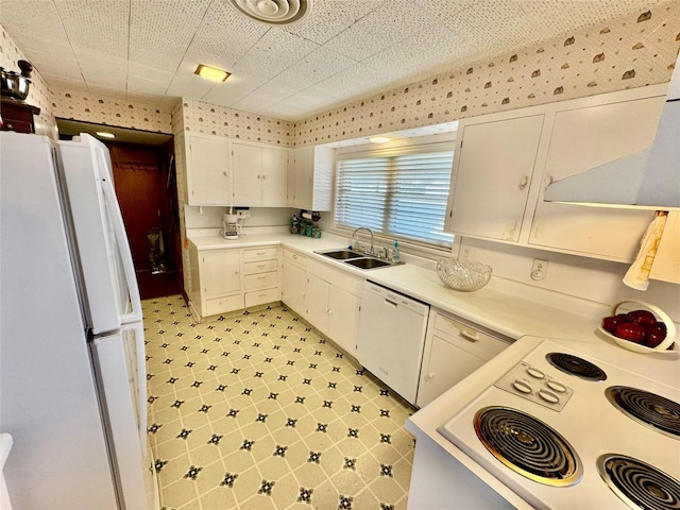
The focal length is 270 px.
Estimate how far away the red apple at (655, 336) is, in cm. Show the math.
Edge pixels: (656, 323), (656, 346)
Physical size ≈ 10.4 cm
Apparent size = 346 − 323 = 23 px
Depth = focal length × physical size ÷ apparent size = 270 × 10.4 ÷ 23 = 122.1 cm
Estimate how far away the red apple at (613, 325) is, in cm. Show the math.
Edge pixels: (605, 330), (620, 315)
Physical size ≈ 10.2 cm
Apparent size = √((620 − 605)² + (330 − 315)²) = 21 px
Depth = focal length × physical size ÷ apparent size = 270 × 10.2 ÷ 21 = 131.1 cm
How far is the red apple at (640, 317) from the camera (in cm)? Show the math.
Edge pixels: (627, 317), (655, 317)
Physical size ≈ 13.1 cm
Apparent size = 655 − 627 = 28 px
Depth = focal length × physical size ÷ apparent size = 270 × 13.1 ÷ 28 = 126.3 cm
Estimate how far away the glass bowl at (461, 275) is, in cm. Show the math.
Edge pixels: (436, 269), (490, 280)
Physical size ≈ 37.6 cm
Apparent size = √((490 − 436)² + (280 − 269)²) = 55 px
Depth = focal length × physical size ÷ apparent size = 270 × 37.6 ÷ 55 = 184.6 cm
